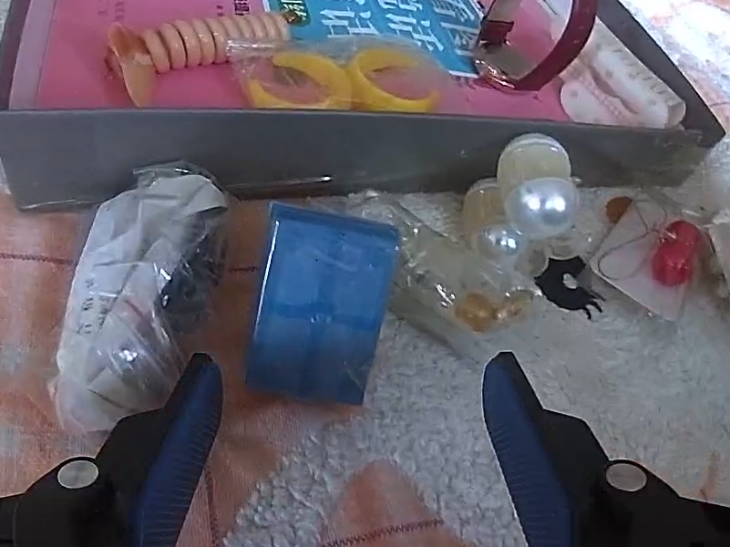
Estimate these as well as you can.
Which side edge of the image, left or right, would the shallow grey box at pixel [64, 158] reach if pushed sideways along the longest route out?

right

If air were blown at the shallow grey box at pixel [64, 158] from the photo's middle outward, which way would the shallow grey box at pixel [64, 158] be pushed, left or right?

left

